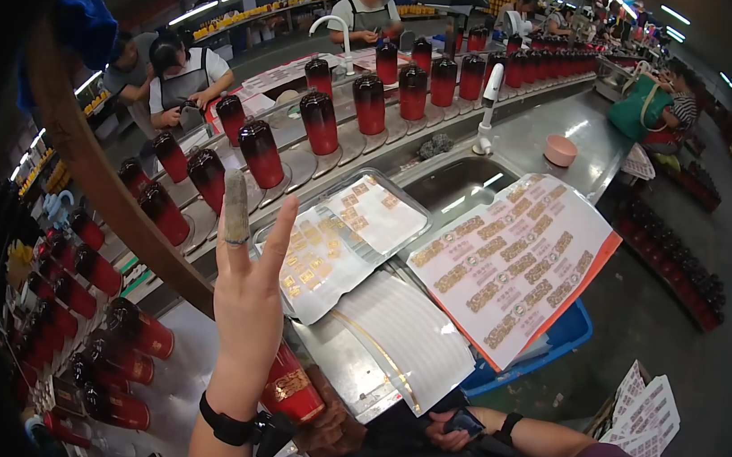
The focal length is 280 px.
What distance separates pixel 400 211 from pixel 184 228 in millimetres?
535

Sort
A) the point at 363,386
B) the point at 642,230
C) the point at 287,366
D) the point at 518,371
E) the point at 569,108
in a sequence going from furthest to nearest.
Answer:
the point at 642,230 → the point at 569,108 → the point at 518,371 → the point at 363,386 → the point at 287,366

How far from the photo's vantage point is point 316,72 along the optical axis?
2.642 ft

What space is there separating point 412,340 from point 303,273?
24.5 cm

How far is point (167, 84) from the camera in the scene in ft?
3.21

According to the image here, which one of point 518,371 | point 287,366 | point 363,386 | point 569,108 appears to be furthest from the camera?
point 569,108

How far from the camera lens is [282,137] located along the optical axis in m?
0.82

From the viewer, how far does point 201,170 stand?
0.53 meters

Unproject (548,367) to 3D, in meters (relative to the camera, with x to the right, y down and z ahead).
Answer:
(0.770, 0.609, 0.888)

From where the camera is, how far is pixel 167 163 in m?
0.70

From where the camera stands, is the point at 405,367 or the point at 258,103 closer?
the point at 405,367

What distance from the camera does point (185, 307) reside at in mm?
526

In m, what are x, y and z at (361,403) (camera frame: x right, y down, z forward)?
(-0.015, 0.275, 0.374)

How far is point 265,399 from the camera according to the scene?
11.32 inches

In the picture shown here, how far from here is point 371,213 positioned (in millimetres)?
600

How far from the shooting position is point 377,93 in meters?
0.68

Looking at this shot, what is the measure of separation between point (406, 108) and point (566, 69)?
1250 millimetres

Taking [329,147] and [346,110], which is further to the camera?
[346,110]

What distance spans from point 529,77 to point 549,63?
0.24 meters

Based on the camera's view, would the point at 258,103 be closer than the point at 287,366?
No

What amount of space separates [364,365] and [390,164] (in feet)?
1.79

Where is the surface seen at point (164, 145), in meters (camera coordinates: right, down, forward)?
(-0.640, -0.259, 0.668)

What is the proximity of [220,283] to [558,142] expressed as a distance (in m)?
0.90
